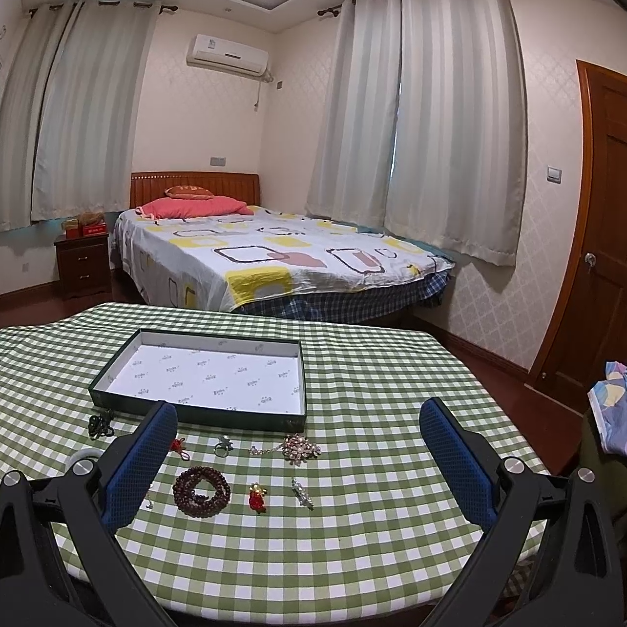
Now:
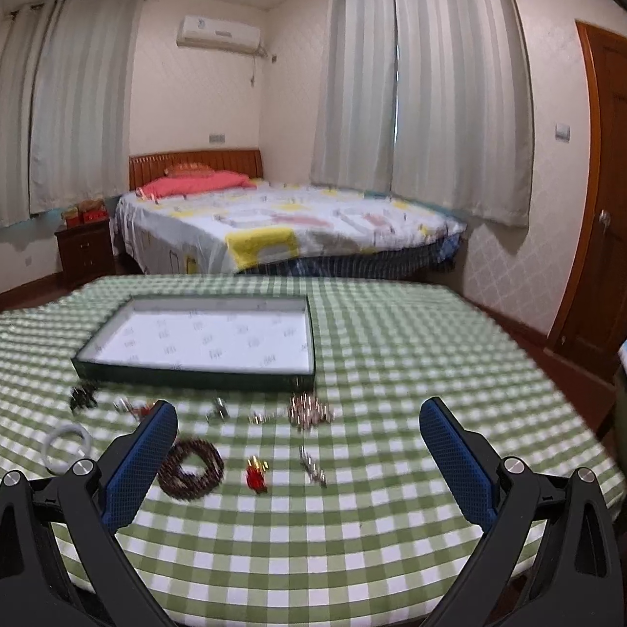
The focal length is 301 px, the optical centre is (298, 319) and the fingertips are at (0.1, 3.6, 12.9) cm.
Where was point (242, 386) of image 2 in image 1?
[243, 424]
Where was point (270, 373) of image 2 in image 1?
[266, 412]
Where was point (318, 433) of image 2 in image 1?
[307, 466]
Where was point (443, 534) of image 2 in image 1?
[407, 550]
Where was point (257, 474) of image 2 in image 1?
[257, 497]
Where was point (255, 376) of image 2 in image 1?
[254, 414]
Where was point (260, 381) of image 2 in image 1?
[258, 419]
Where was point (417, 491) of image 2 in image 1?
[386, 516]
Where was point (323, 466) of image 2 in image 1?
[311, 493]
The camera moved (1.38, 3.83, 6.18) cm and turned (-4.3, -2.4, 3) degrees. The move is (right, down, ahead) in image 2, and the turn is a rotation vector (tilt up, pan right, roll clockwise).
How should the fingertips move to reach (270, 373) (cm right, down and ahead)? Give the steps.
In image 1: (266, 412)
Lens distortion: too large to triangulate
Depth by eye: about 32.9 cm
Right of the camera = (x - centre x) * depth / focal length = (270 - 298) * 32.9 / 301 = -3.1 cm
Down from the camera = (y - centre y) * depth / focal length = (373 - 319) * 32.9 / 301 = 5.9 cm
Offset = (right, down, depth) - fingertips = (-3.1, 5.9, 32.9) - (0.1, 3.6, 12.9) = (-3.2, 2.3, 20.0) cm
Between the fingers? no
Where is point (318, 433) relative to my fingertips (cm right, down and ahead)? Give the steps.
In image 1: (307, 466)
Lens distortion: too large to triangulate
Depth by eye: about 29.3 cm
Right of the camera: about 2.0 cm
Down from the camera: about 11.7 cm
Offset = (right, down, depth) - fingertips = (2.0, 11.7, 29.3) - (0.1, 3.6, 12.9) = (1.9, 8.1, 16.4) cm
Between the fingers? no
